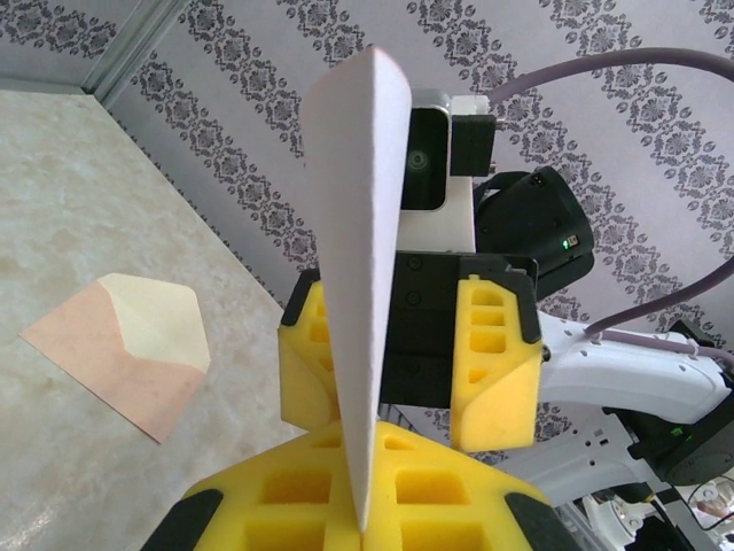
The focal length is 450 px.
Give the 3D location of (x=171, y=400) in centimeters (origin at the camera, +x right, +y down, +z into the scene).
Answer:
(-19.9, 12.8, 47.7)

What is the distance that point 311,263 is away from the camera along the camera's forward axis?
79.1cm

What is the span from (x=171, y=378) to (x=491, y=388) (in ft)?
1.482

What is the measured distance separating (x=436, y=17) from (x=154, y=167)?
48.5 cm

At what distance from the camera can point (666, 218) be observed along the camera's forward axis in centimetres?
65.4

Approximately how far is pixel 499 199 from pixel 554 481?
323mm

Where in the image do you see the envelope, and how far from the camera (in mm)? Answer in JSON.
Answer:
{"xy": [120, 350], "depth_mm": 465}

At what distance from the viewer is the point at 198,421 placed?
0.486 m

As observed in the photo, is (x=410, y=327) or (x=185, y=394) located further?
(x=185, y=394)

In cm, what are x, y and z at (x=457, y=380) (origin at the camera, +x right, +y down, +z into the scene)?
(2.7, 2.8, 12.3)

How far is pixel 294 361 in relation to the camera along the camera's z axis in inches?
5.43

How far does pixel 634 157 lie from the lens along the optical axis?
63.8 centimetres

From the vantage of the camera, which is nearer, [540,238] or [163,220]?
[540,238]

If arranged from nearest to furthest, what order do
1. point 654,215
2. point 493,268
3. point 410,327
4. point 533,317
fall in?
1. point 533,317
2. point 493,268
3. point 410,327
4. point 654,215

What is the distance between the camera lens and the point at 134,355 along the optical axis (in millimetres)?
474

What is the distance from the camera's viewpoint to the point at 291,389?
0.461 ft

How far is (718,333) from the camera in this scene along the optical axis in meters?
0.690

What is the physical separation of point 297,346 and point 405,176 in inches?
3.29
